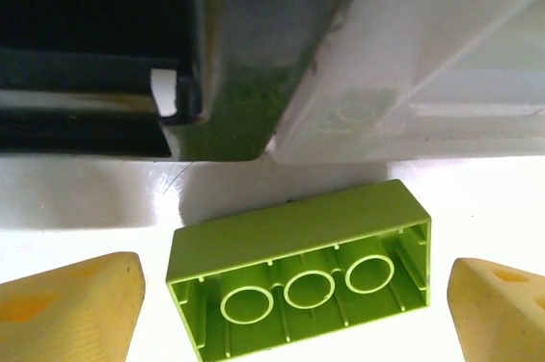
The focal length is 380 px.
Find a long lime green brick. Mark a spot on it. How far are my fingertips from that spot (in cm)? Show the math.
Where the fingertips would meet: at (296, 272), depth ≈ 9.4 cm
Long lime green brick: at (277, 275), depth ≈ 9.5 cm
Forward = object depth - fingertip depth = 9.5 - 9.4 = 0.1 cm
Right of the fingertips ≈ -0.5 cm
Down from the fingertips ≈ 0.1 cm
Total distance = √(forward² + right² + down²) = √(0.1² + (-0.5)² + 0.1²) = 0.5 cm
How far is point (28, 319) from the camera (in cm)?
6.7
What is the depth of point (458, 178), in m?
0.117
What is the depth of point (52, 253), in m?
0.102
